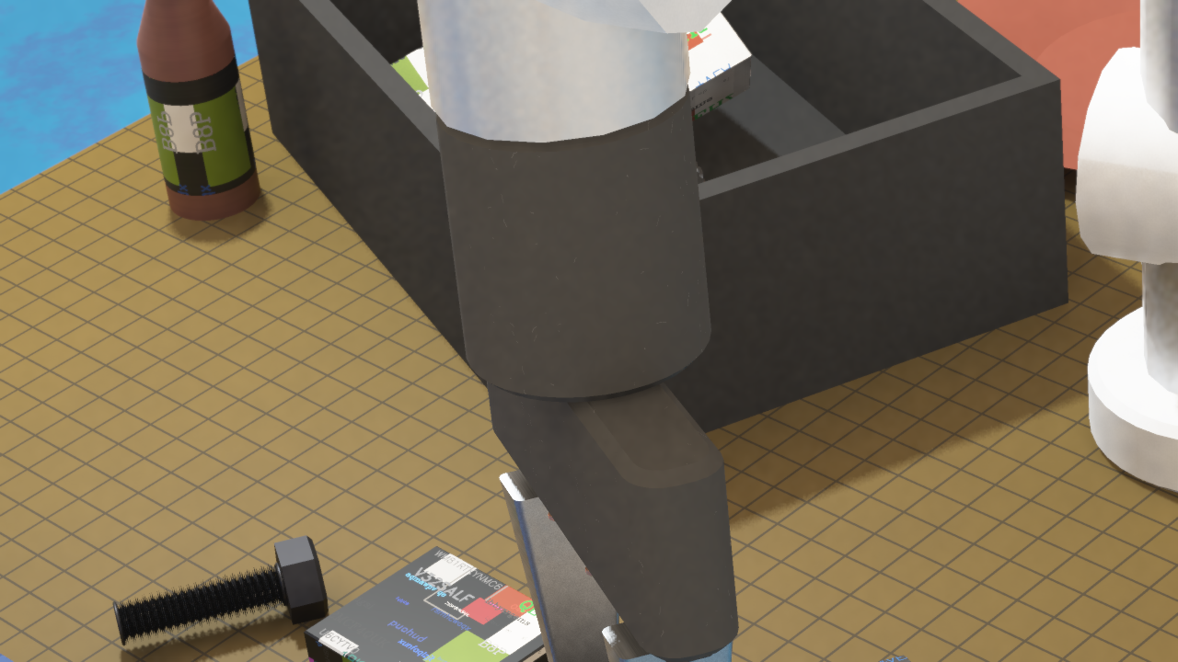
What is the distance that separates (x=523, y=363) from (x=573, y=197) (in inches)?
2.05

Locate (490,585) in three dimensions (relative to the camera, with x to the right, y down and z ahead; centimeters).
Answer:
(-4.1, 10.6, 140.0)

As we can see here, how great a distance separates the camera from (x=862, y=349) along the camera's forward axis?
1537mm

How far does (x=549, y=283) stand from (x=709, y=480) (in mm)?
67

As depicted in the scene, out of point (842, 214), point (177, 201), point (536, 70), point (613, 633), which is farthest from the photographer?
point (177, 201)

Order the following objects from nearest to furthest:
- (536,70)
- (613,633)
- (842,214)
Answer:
(536,70)
(613,633)
(842,214)

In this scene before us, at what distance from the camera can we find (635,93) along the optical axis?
0.86 meters

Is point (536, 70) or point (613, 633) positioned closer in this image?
point (536, 70)

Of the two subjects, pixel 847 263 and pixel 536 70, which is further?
pixel 847 263

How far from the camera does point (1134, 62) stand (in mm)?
1406

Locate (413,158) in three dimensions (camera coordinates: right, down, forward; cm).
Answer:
(-8.1, -8.0, 156.1)

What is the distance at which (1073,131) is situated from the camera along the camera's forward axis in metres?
1.70

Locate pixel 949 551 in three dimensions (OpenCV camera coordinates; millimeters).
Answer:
(153, 93, 1428)

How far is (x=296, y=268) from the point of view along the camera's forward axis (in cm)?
167.9

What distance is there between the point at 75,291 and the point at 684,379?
13.88 inches

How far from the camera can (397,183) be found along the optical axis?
1.60 metres

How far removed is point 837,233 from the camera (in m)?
1.50

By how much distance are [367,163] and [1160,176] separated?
16.91 inches

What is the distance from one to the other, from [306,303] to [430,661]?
0.33 meters

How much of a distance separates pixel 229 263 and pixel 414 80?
13.3 cm

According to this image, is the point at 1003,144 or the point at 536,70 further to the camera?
the point at 1003,144

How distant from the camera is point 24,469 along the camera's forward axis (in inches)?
61.24

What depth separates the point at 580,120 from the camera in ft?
2.81
